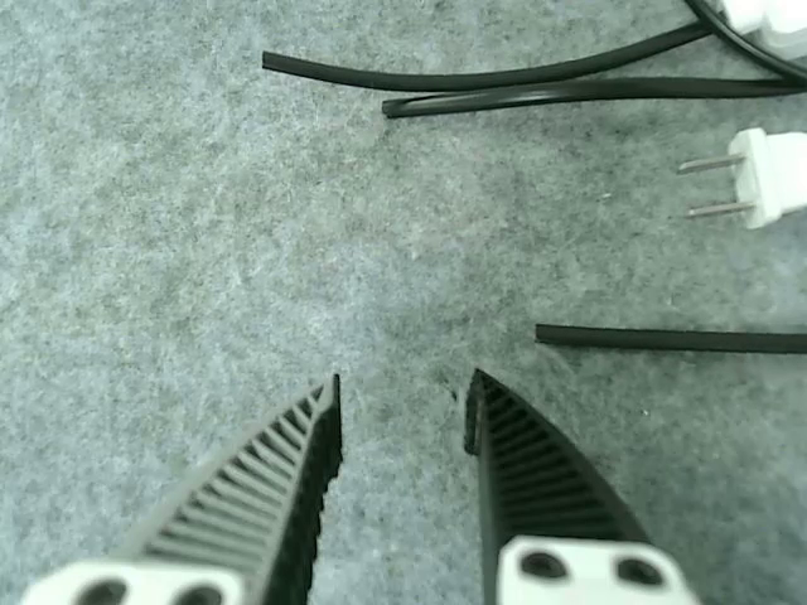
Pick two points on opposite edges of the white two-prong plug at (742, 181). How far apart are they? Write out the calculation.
Physical size ≈ 2.0 cm
Endpoints: (742, 131), (742, 211)
Size in pixels = 211 − 131 = 80 px
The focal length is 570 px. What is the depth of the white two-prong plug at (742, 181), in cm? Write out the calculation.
Distance = focal length × physical size ÷ size in pixels = 570 × 2.0 ÷ 80 = 14.2 cm
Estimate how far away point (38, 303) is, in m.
0.183
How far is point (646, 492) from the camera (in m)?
0.144
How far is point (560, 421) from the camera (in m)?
0.151
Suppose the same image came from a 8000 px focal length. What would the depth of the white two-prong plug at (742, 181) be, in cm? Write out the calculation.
Distance = focal length × physical size ÷ size in pixels = 8000 × 2.0 ÷ 80 = 200.0 cm
